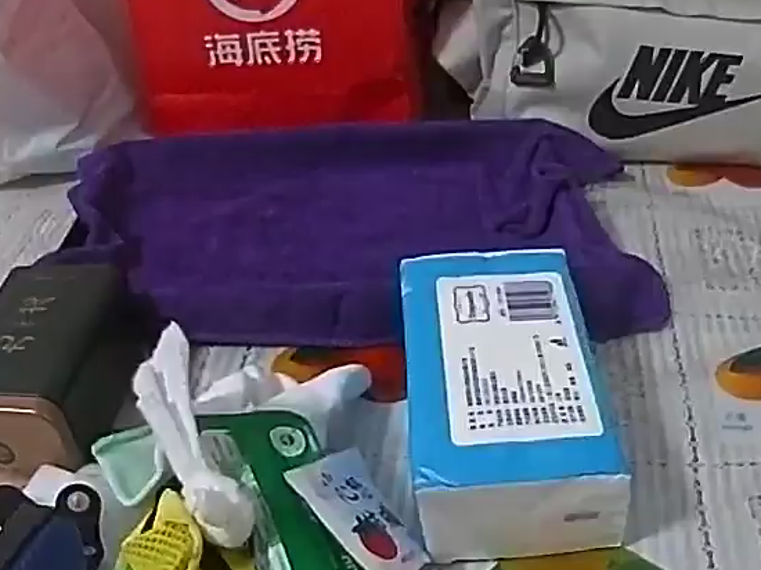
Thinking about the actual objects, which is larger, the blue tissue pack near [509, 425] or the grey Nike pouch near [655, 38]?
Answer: the grey Nike pouch
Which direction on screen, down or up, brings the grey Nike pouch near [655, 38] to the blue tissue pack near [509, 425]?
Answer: down
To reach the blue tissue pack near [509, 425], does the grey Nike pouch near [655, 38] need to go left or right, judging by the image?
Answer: left
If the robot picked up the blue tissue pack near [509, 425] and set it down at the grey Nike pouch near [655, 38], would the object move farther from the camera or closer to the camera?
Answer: farther
